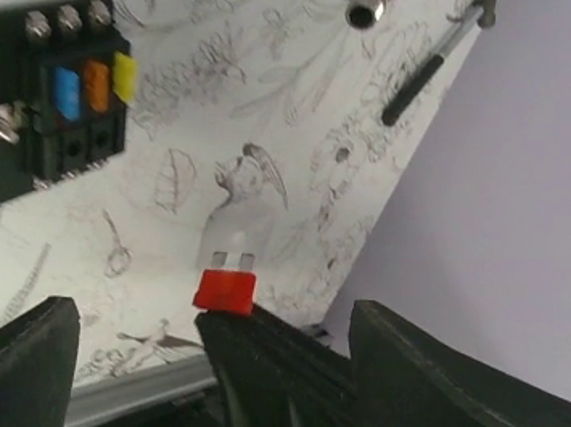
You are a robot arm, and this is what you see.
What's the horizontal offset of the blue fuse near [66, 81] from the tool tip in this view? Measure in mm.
54 mm to the left

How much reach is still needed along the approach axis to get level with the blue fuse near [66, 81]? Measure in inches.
Approximately 4.8 in

